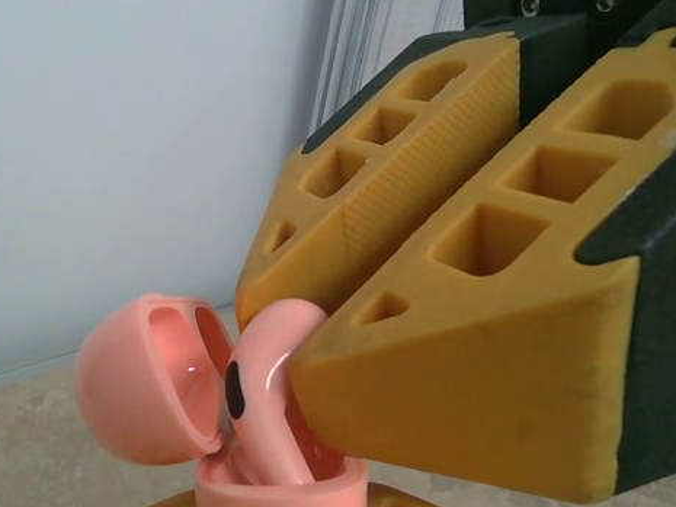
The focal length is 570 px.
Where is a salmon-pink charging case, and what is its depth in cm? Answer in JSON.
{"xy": [151, 365], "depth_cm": 6.1}
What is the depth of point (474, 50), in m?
0.093
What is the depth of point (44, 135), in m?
0.610
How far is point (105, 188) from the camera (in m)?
0.698
